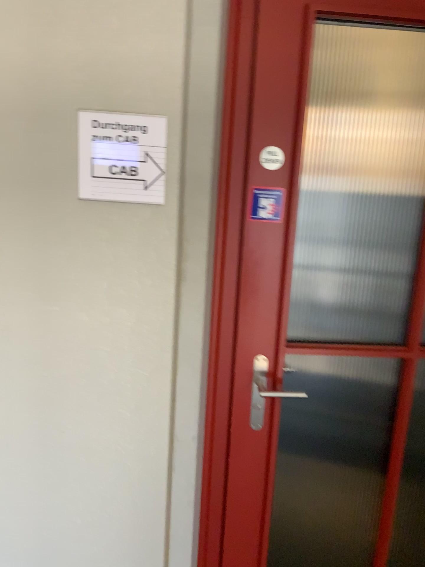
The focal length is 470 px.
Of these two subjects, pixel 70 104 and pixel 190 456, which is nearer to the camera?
pixel 70 104

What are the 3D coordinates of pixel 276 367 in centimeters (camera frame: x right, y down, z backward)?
(19, 26, -138)

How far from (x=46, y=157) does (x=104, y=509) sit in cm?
100

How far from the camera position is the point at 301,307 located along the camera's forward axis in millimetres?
3877

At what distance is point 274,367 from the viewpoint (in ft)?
4.52

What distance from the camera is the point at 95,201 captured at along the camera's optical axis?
1.19 meters

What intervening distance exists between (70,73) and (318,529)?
1.53 m

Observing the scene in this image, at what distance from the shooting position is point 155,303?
1260 millimetres

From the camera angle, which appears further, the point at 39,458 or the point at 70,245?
the point at 39,458

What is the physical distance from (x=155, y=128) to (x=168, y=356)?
0.59 metres

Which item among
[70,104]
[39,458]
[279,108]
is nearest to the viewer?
[70,104]

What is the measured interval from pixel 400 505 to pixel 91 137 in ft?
4.70

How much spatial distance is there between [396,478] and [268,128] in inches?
44.1

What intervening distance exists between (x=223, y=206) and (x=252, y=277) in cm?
21

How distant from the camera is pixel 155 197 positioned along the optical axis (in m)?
1.19

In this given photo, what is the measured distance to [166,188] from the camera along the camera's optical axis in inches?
47.0

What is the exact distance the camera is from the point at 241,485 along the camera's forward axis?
1.46m

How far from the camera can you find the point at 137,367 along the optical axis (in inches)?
51.2

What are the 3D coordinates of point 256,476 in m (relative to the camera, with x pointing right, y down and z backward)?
(0.14, 0.61, -1.45)

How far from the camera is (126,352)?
1.29 metres

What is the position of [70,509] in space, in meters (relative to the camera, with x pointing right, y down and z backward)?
(-0.41, 0.67, -1.37)

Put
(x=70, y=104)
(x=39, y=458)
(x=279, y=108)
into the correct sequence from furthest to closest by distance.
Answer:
(x=39, y=458) > (x=279, y=108) > (x=70, y=104)

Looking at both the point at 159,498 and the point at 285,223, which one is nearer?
the point at 285,223
